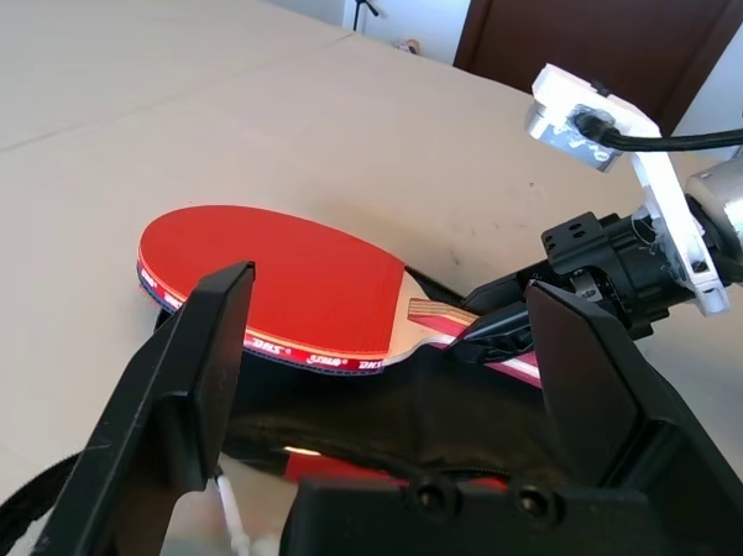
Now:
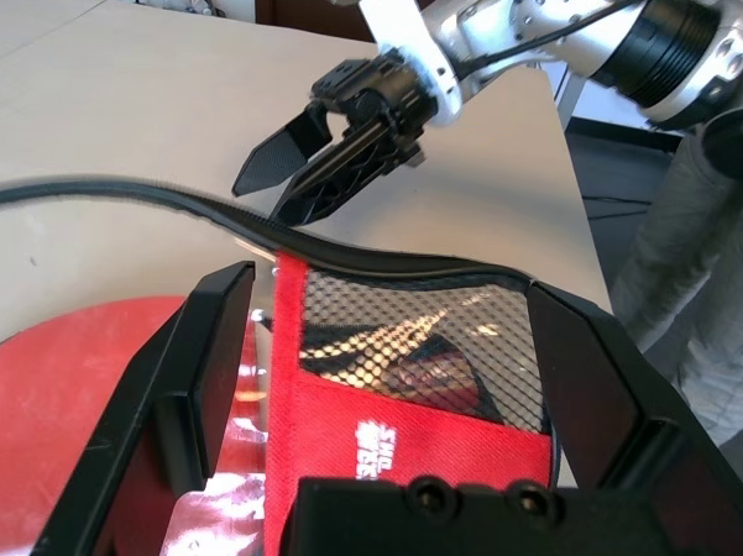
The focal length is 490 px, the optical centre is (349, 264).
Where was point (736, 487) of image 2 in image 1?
on the gripper
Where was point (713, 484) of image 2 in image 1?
on the gripper
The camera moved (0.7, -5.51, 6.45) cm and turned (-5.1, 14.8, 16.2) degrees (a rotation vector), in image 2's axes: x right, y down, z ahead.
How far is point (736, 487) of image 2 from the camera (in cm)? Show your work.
Match in image 1: it moves with the camera, so can't triangulate
Depth: about 6.8 cm
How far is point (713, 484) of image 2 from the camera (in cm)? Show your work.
Match in image 1: it moves with the camera, so can't triangulate
Depth: about 6.9 cm
